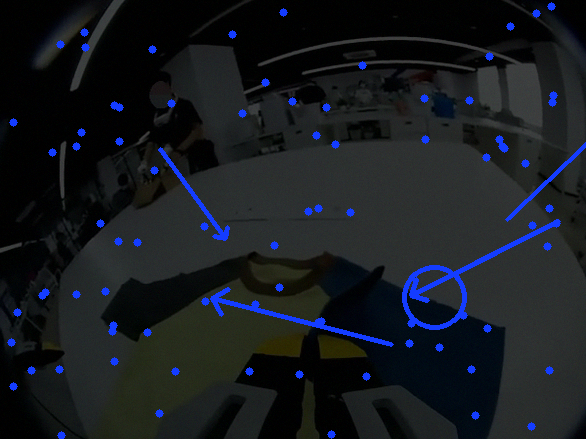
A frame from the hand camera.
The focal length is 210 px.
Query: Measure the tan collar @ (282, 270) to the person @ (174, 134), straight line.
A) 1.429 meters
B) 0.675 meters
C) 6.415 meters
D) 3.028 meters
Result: A
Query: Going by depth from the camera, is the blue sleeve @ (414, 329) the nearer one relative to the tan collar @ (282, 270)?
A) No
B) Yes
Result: B
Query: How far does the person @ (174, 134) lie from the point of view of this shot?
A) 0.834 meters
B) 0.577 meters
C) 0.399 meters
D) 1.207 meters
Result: D
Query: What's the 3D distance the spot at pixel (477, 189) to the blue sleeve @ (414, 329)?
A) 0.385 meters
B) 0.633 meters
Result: A
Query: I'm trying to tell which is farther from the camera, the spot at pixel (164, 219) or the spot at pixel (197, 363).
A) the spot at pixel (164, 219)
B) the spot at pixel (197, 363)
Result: A
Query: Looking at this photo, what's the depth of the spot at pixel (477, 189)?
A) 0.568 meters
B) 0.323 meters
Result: B
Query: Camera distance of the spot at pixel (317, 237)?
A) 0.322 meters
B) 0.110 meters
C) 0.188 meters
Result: A
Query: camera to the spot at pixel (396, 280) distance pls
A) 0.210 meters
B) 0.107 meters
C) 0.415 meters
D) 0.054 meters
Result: A
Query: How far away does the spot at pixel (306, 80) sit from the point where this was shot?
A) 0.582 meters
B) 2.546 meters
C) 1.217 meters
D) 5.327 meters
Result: D
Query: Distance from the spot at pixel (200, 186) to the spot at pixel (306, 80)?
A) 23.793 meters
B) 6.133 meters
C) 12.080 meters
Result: B
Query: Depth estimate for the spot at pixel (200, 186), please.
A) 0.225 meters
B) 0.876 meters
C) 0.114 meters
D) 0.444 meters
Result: B
